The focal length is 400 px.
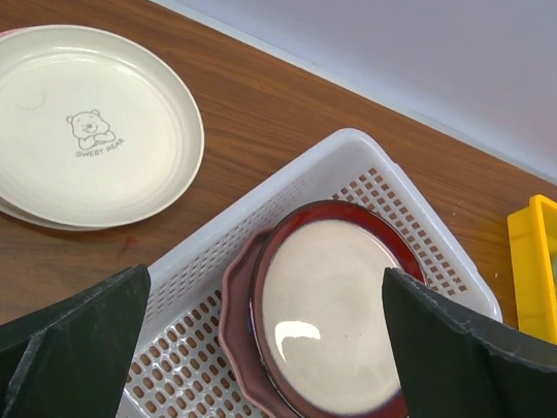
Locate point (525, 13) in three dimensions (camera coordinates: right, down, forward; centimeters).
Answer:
(30.8, -24.3, 49.1)

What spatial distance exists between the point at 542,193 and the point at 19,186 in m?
0.812

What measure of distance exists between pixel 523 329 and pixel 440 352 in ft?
1.884

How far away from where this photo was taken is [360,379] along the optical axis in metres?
0.343

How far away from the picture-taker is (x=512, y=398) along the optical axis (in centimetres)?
6.4

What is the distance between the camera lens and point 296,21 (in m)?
0.530

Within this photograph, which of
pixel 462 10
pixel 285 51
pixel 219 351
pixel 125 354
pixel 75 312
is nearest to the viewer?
pixel 75 312

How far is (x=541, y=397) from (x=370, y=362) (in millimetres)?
318

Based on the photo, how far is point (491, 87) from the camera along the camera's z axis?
0.605m

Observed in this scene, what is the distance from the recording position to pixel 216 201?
0.419 meters

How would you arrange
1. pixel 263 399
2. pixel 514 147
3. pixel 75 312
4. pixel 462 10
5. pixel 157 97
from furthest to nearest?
pixel 514 147, pixel 462 10, pixel 157 97, pixel 263 399, pixel 75 312

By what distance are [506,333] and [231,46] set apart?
0.491 meters

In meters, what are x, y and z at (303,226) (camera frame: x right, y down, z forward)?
(0.023, 0.016, 0.366)

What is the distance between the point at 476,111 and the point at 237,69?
0.411m

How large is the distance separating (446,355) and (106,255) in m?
0.323

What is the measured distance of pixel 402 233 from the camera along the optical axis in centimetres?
42.4

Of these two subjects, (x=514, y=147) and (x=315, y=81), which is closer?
(x=315, y=81)

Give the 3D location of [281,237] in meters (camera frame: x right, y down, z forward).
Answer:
(0.002, 0.025, 0.346)

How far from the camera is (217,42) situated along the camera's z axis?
19.52 inches

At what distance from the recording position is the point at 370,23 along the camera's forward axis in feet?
1.710

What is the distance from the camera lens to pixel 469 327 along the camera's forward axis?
0.288ft
